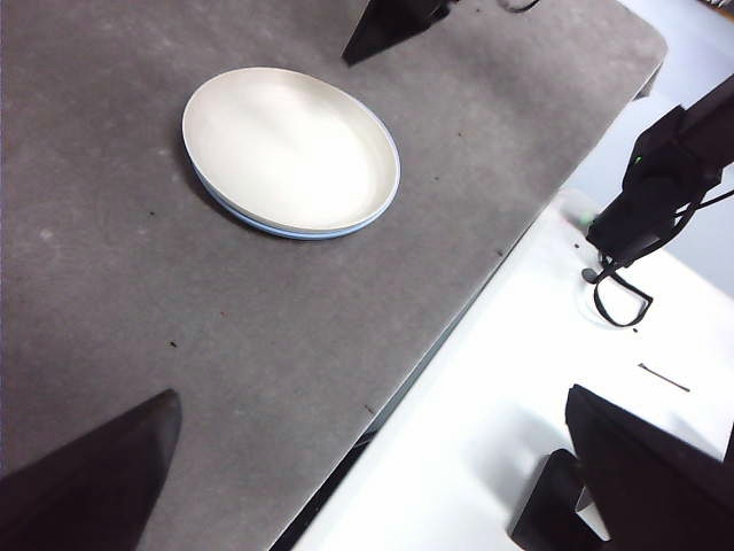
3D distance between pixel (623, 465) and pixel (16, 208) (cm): 46.9
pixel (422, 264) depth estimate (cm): 50.4
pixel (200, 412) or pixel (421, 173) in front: pixel (200, 412)
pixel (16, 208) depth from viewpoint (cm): 41.6
